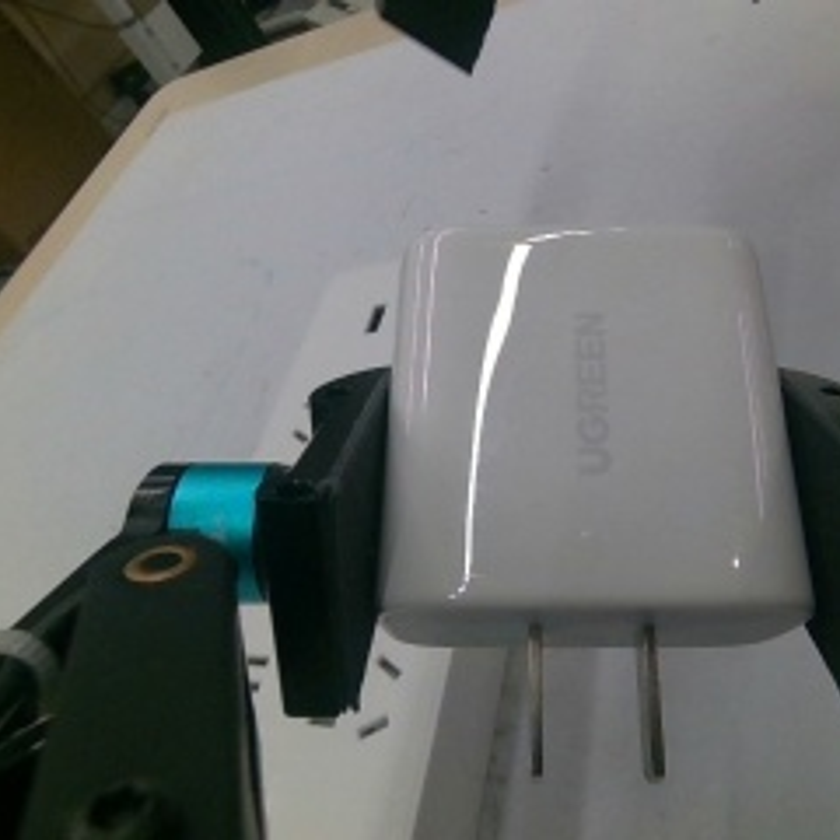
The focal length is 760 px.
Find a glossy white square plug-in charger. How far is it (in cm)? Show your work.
Location: (596, 509)
Edges: (596, 232), (596, 645)
Size in pixels = 645 − 232 = 413 px
Actual size ≈ 5.3 cm
Distance from the camera = focal length × actual size / size in pixels = 760 × 5.3 / 413 = 9.8 cm
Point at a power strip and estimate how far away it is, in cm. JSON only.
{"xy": [372, 775], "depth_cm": 16.0}
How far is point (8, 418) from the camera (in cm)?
38.4
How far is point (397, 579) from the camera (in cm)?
8.7
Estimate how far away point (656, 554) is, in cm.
8.6
